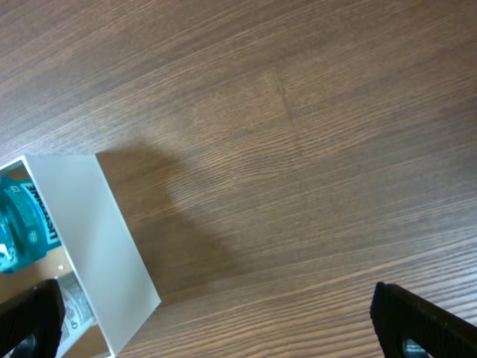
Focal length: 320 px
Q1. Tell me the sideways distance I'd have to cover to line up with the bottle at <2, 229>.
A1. left 16.5 cm

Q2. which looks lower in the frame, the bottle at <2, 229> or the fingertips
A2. the fingertips

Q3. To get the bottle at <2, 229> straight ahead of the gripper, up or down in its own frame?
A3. down

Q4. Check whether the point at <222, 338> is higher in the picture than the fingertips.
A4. no

